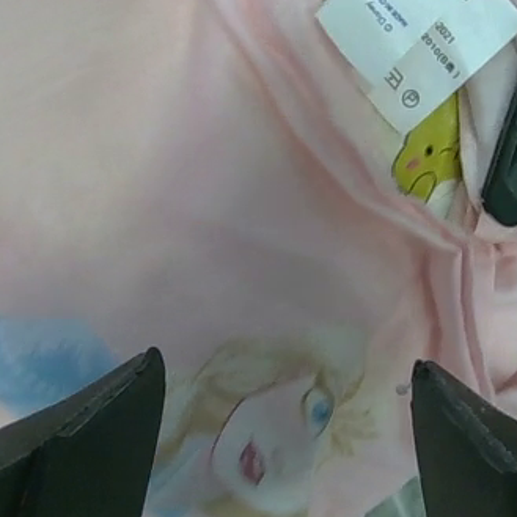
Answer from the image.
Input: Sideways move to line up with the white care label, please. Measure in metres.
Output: 0.03 right
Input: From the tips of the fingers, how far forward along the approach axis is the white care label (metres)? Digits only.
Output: 0.08
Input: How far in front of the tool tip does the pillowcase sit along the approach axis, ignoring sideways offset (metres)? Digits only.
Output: 0.06
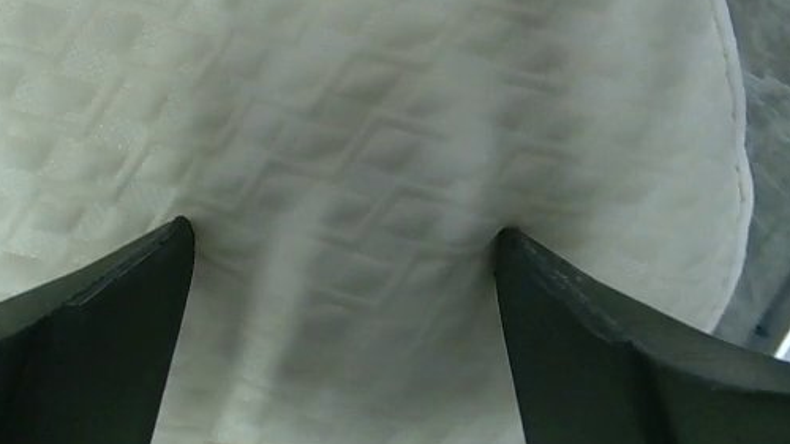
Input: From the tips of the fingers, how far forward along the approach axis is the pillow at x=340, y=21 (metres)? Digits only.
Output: 0.04
